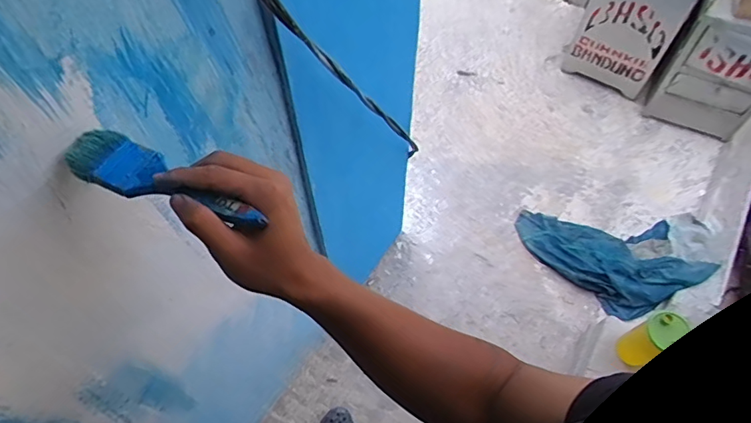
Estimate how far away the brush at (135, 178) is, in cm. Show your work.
Edges: (69, 145), (268, 223)
Physical span parallel to the image plane: about 16.4 cm
Span in the image = sqrt((268 - 69)^2 + (223 - 145)^2) = 214 px
Focal length: about 510 px
Depth = focal length * physical span / span in the image = 510 * 16.4 / 214 = 39.1 cm
